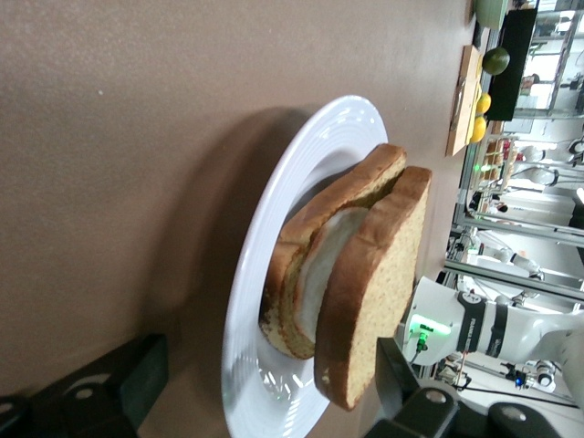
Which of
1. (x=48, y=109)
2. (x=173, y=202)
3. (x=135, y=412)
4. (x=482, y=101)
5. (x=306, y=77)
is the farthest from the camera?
(x=482, y=101)

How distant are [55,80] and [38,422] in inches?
3.77

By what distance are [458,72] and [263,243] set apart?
2.578ft

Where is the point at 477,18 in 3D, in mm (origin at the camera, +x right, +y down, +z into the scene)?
(400, -447, 767)

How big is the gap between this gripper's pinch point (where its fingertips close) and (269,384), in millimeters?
47

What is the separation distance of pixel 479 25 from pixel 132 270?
98.9cm

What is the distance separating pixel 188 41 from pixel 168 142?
39mm

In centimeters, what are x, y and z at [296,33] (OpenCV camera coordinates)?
(0.1, -10.5, 19.4)

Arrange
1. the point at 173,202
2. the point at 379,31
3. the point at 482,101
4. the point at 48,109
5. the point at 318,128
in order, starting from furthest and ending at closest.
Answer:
the point at 482,101 > the point at 379,31 > the point at 318,128 > the point at 173,202 > the point at 48,109

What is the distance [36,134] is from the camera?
95 mm

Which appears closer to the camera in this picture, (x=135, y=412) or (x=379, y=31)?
(x=135, y=412)

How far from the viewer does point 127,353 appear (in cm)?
13.2

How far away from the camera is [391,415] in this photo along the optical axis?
12.1cm

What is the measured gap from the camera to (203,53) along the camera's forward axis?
140 millimetres

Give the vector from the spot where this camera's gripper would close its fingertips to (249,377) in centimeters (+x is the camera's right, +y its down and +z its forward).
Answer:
(-1.1, 0.9, -0.1)

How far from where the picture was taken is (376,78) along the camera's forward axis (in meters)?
0.319

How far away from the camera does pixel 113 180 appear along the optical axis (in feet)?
0.387

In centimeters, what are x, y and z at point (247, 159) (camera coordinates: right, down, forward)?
(-2.4, -3.2, 17.9)

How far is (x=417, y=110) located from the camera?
48.7 centimetres

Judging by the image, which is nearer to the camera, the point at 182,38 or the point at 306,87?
the point at 182,38

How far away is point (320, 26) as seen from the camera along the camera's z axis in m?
0.216

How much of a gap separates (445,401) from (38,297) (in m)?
0.124

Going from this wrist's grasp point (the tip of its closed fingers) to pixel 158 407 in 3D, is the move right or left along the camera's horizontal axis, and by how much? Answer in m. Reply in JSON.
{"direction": "left", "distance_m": 0.051}

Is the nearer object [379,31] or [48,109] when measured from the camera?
[48,109]

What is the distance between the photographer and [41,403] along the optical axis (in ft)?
0.348

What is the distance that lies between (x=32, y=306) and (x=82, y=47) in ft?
0.252

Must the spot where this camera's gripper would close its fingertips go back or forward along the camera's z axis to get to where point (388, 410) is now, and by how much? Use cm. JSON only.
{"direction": "back", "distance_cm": 3.6}
